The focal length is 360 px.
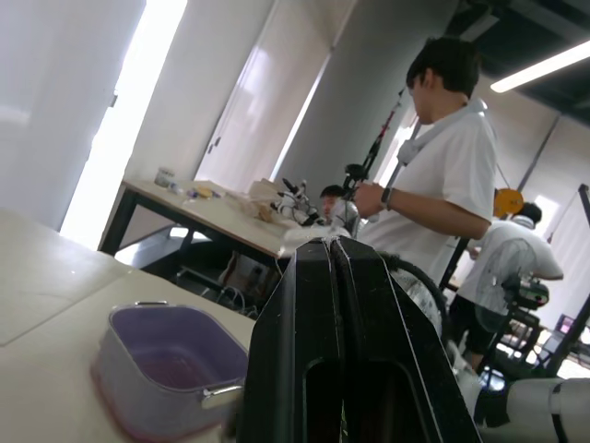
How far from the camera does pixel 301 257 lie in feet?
0.259

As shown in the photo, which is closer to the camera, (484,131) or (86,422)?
(86,422)

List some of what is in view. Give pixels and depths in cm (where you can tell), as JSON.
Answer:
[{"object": "cluttered workbench", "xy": [198, 214]}, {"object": "standing person", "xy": [452, 185], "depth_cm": 92.2}, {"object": "ceiling strip light", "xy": [539, 67]}, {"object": "broad concrete column", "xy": [369, 102]}]

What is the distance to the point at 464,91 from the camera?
993mm

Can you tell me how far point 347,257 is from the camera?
0.078 meters

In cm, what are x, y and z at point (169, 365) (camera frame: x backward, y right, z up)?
(-45.4, -16.1, -18.3)

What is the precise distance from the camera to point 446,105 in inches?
39.60

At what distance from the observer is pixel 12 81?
89.1 centimetres

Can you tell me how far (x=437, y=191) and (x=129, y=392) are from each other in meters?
0.868

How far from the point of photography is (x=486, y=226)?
35.76 inches

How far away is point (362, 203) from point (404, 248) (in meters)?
0.180

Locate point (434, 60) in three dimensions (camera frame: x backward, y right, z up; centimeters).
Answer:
(-99.3, 38.2, 44.3)

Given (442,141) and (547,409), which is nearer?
(547,409)

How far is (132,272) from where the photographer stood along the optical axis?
684 millimetres

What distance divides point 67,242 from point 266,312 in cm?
74.0

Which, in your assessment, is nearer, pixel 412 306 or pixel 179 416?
pixel 412 306

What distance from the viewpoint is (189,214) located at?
1.351 metres

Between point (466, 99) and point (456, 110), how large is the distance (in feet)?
0.137
